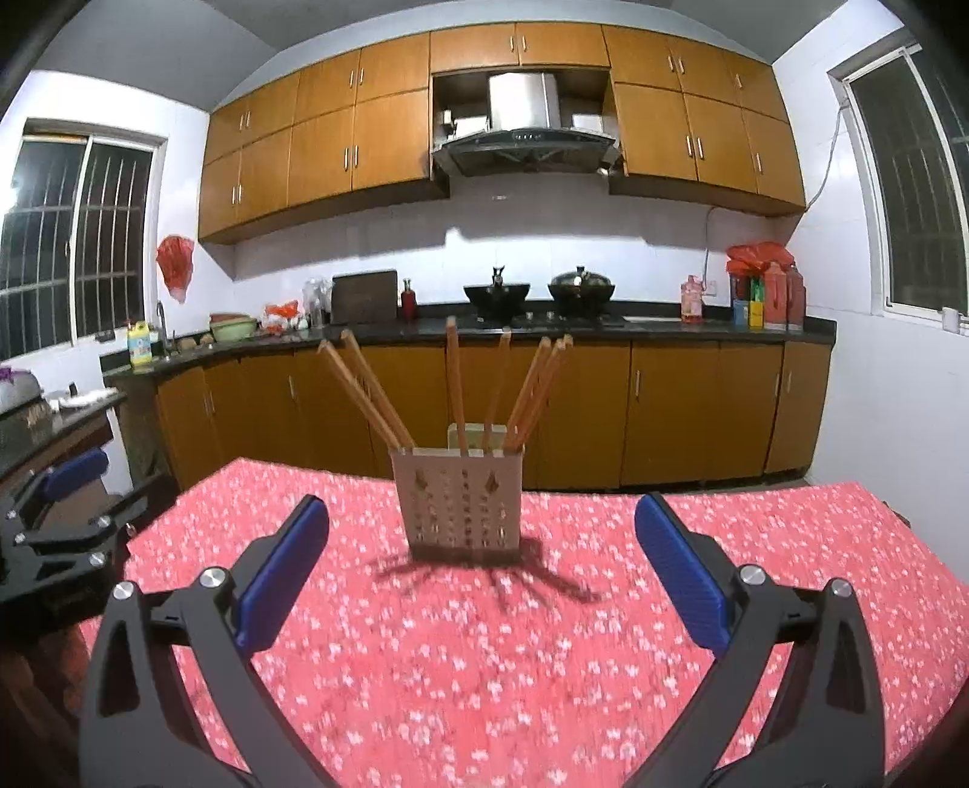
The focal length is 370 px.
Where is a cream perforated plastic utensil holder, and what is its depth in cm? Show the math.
Position in the image: (462, 504)
Edge pixels: (399, 499), (520, 502)
Size in the image = sqrt((520 - 399)^2 + (502 - 499)^2) = 121 px
Physical size ≈ 12.5 cm
Depth = focal length * physical size / size in the image = 370 * 12.5 / 121 = 38.2 cm
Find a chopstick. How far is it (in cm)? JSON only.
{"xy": [381, 400], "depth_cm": 31.9}
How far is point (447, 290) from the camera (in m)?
1.99
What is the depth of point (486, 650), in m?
0.27
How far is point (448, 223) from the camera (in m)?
1.90
